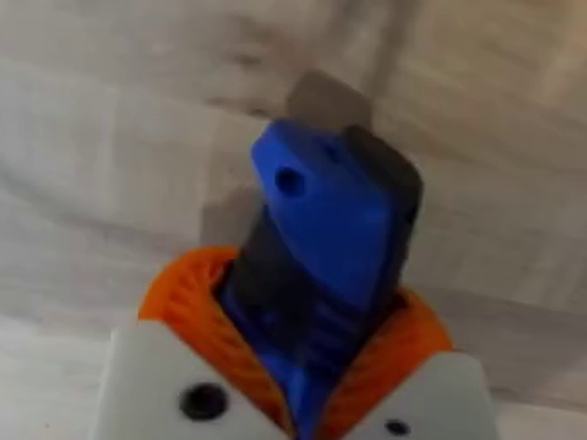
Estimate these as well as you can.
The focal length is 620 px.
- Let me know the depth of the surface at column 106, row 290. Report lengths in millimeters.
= 217
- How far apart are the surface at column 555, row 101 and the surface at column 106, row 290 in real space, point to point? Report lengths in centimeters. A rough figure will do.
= 16
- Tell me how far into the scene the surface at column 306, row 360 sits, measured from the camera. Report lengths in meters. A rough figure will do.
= 0.18
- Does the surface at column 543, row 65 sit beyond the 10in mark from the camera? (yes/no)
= No.
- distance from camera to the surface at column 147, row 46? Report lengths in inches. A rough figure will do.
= 7
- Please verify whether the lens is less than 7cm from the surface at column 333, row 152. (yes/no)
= No.
